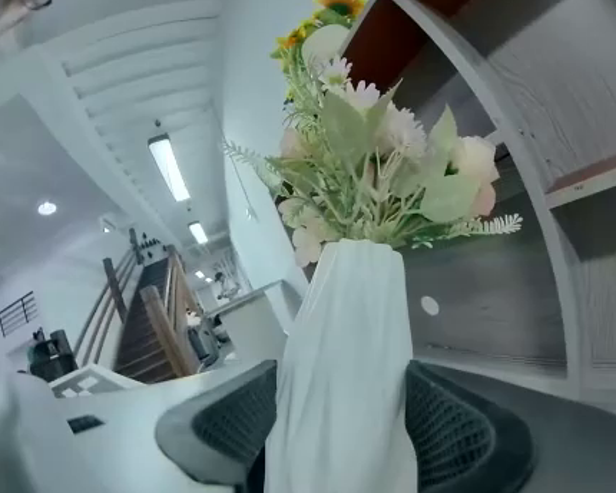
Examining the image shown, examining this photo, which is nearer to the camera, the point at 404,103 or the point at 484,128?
the point at 484,128

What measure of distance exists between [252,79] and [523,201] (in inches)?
42.49

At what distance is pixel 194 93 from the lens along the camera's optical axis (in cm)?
163.2

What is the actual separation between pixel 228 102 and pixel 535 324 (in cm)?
176.6

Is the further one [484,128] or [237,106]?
[237,106]

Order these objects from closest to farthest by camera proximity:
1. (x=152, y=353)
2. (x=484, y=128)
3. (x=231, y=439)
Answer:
(x=231, y=439)
(x=484, y=128)
(x=152, y=353)

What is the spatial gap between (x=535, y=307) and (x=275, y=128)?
3.088ft

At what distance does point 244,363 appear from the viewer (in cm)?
98.0

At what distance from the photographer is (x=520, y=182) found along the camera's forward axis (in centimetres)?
18.3

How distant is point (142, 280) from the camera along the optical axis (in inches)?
177.07

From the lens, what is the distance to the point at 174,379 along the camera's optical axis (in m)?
1.844

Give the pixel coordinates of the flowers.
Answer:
(378, 179)

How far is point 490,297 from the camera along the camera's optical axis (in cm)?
27.4

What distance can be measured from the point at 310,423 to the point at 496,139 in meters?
0.334

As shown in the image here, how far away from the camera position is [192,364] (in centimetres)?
218.5

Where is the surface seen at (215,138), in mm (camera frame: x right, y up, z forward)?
(-978, 1122, 2106)

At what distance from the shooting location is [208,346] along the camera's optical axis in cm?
320.0

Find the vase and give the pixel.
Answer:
[341,359]

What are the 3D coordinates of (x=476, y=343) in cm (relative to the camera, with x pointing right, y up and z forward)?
(32.1, -18.6, 31.5)
